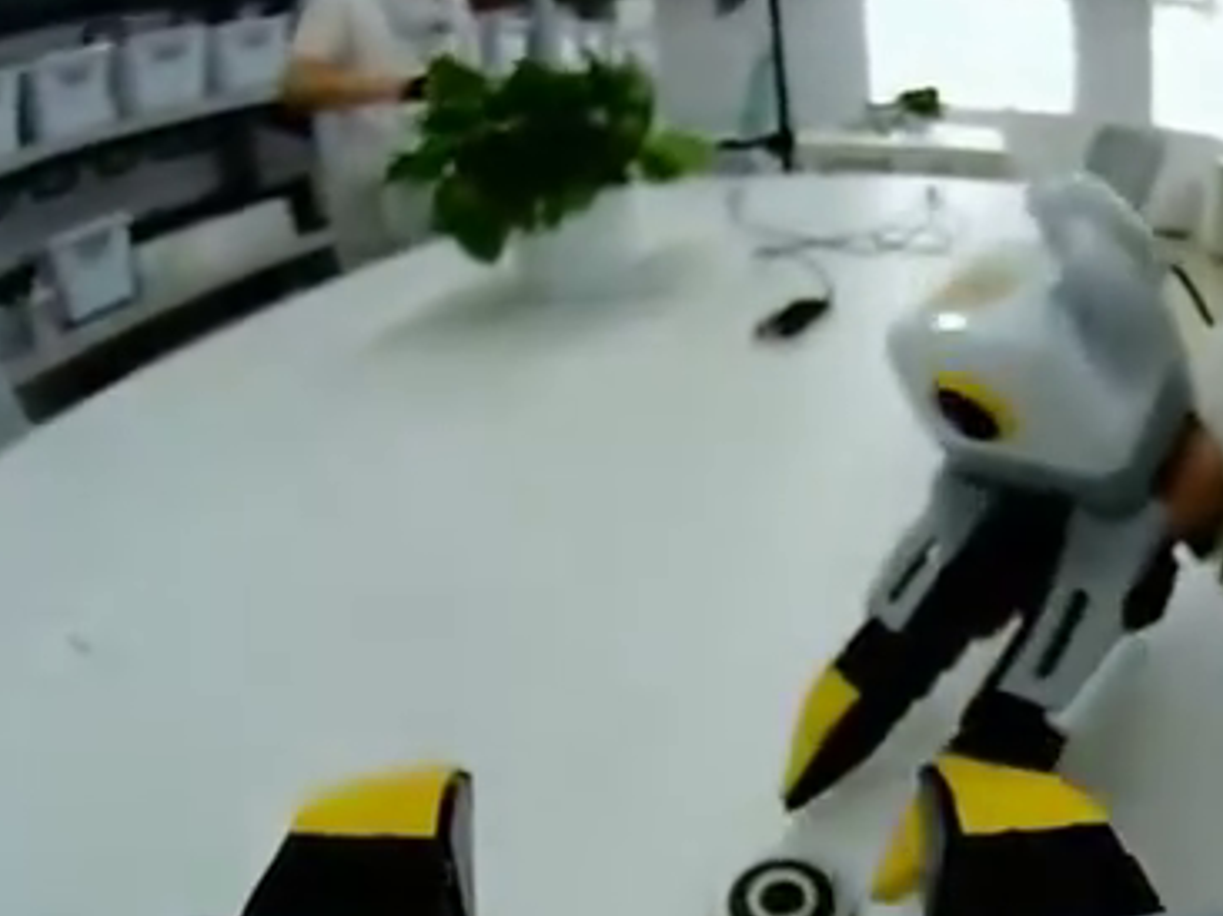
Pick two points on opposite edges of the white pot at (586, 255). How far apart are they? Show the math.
True size ~ 14.5 cm
Edge pixels: (525, 283), (635, 228)
Size in the image = sqrt((635 - 525)**2 + (283 - 228)**2) = 123 px
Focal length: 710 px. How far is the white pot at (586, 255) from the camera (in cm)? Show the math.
Depth = focal length * true size / size in the image = 710 * 14.5 / 123 = 83.7 cm
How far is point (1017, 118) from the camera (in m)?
4.373
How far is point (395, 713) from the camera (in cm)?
27.0
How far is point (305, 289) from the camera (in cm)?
257.6
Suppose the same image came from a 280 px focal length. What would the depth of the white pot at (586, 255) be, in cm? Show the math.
Depth = focal length * true size / size in the image = 280 * 14.5 / 123 = 33.0 cm
